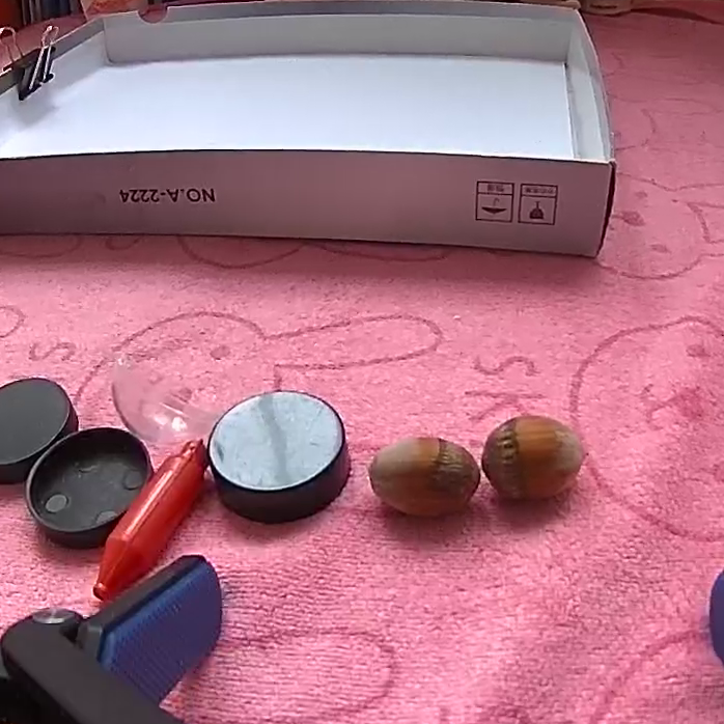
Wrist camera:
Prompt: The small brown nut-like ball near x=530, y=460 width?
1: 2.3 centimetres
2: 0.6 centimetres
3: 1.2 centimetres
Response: 1

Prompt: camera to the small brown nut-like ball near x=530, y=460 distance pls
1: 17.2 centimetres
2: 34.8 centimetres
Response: 1

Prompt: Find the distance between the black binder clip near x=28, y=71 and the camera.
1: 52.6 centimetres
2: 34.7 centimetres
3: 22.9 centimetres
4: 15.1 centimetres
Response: 2

